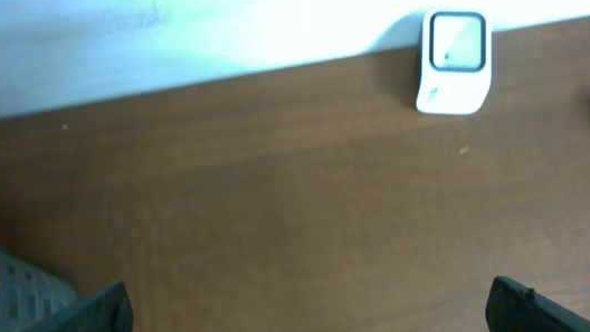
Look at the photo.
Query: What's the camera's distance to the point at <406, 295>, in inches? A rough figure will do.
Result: 16
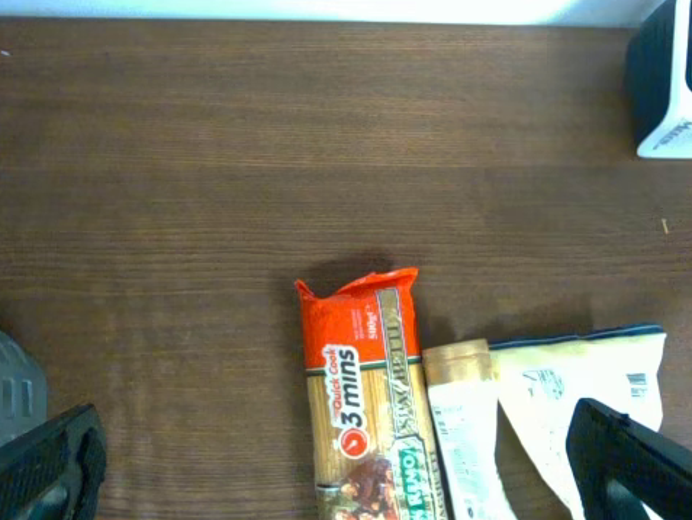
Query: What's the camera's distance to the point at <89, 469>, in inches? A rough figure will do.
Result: 3
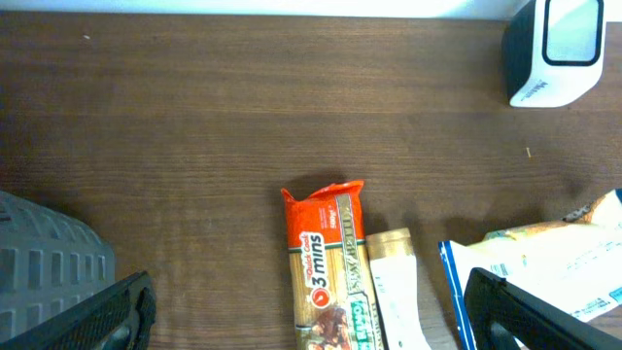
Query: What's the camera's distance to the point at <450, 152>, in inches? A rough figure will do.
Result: 16
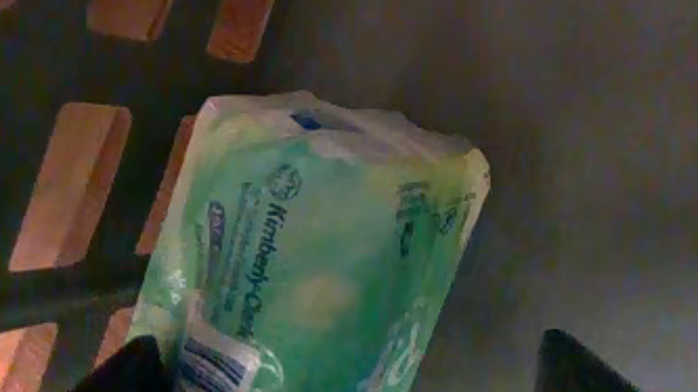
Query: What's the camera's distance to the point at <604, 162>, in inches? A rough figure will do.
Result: 4
